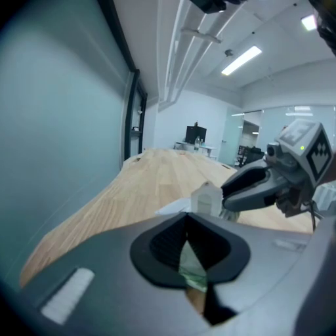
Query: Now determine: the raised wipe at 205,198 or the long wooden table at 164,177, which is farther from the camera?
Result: long wooden table
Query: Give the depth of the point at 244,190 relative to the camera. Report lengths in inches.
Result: 4.8
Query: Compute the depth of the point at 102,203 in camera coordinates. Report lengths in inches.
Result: 9.5
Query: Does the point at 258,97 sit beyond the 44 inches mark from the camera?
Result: yes
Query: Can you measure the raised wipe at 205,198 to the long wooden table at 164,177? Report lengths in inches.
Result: 12.6
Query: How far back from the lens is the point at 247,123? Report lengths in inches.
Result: 125.5
